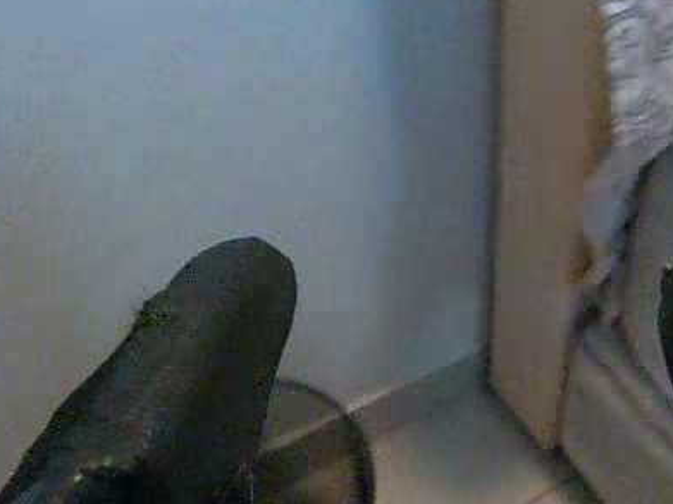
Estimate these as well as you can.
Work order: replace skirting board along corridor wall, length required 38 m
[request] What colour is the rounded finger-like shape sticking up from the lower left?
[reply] The rounded finger-like shape is a dark, nearly black colour.
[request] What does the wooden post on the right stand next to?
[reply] The wooden post stands next to the plain wall.
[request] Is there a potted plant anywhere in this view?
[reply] No, there isn't.
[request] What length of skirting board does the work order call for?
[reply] 38 m
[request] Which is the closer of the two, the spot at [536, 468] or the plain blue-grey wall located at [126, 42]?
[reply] The plain blue-grey wall located at [126, 42].
